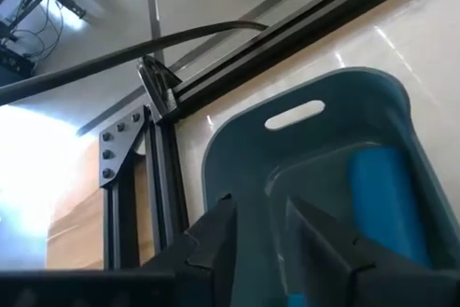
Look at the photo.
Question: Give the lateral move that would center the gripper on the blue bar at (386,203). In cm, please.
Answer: Something like 5.8 cm right.

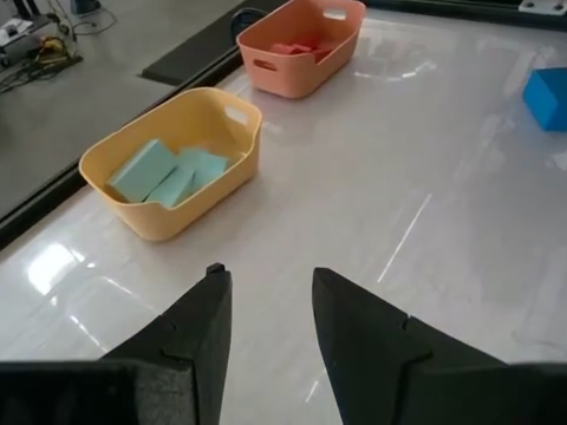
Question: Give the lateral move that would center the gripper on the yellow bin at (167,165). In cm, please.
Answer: Something like 7.8 cm left.

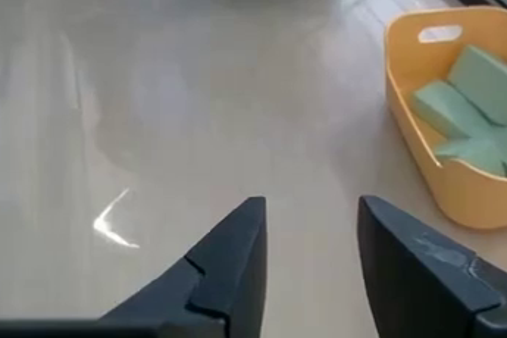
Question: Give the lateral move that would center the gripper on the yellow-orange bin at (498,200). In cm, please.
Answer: Something like 10.4 cm right.

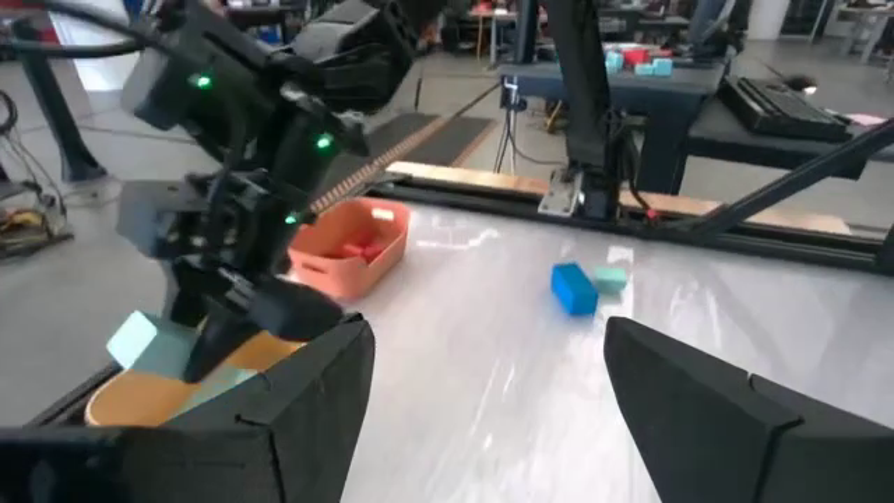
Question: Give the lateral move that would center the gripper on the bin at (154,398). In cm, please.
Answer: Something like 24.7 cm left.

